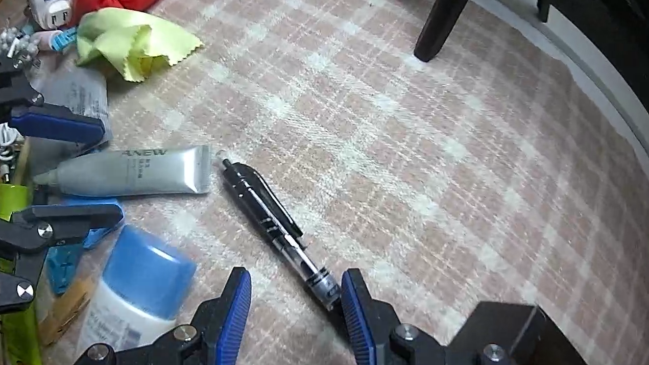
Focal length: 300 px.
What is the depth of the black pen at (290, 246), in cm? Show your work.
Real size ≈ 9.2 cm
Opposite edges: (226, 158), (338, 310)
Apparent size = √((338 − 226)² + (310 − 158)²) = 189 px
Distance from the camera = focal length × real size / apparent size = 300 × 9.2 / 189 = 14.6 cm
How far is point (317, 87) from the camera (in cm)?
16.5
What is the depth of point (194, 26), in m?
0.18
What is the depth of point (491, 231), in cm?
14.1
